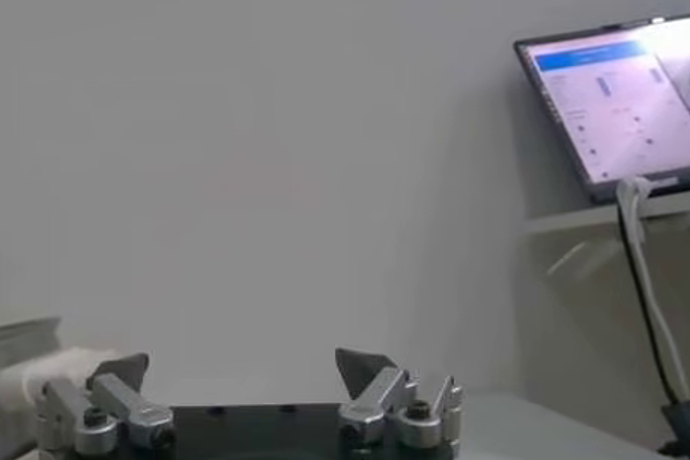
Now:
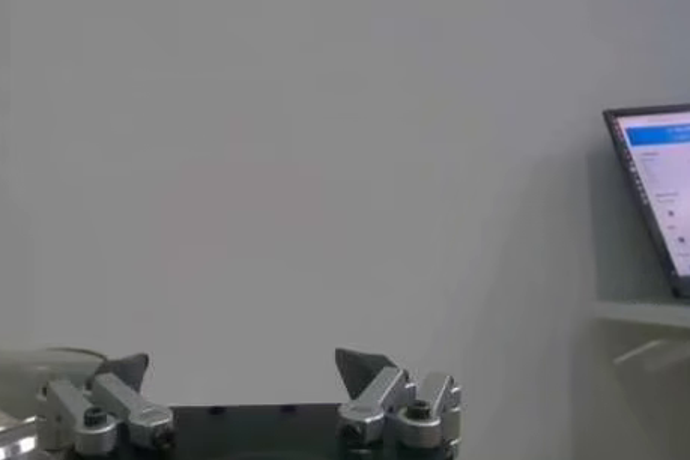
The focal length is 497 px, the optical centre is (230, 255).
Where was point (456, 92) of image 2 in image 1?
[377, 35]
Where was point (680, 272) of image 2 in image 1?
[594, 180]
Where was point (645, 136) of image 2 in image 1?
[552, 61]
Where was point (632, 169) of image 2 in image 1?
[543, 92]
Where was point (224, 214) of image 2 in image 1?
[166, 173]
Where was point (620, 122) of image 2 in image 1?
[529, 51]
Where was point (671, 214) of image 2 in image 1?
[581, 129]
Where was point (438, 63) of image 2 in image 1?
[357, 8]
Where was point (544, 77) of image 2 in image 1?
[458, 14]
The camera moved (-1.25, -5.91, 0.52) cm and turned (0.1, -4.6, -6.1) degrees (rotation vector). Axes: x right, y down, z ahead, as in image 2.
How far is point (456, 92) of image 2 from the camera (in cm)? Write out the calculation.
Same point in image 1: (377, 35)
Lens distortion: small
Without the rotation = (377, 35) rotated by (-0.1, 4.6, 6.1) degrees = (445, 49)
Disparity in y = 49 − 92 = -43 px
Pixels from centre = 49 − 255 = -206 px
Depth = (focal length × move down − pixels from centre × move ahead) ÷ disparity = (497 × (-5.91) − (-206) × 0.52) ÷ (-43) = (-2937.27 − (-107.12)) ÷ (-43) = -2830.15 ÷ (-43) = 65.8 cm
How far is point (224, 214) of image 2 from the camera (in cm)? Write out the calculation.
Same point in image 1: (166, 173)
Lens distortion: small
Without the rotation = (166, 173) rotated by (-0.1, 4.6, 6.1) degrees = (215, 170)
Disparity in y = 170 − 214 = -44 px
Pixels from centre = 170 − 255 = -85 px
Depth = (focal length × move down − pixels from centre × move ahead) ÷ disparity = (497 × (-5.91) − (-85) × 0.52) ÷ (-44) = (-2937.27 − (-44.2)) ÷ (-44) = -2893.07 ÷ (-44) = 65.8 cm
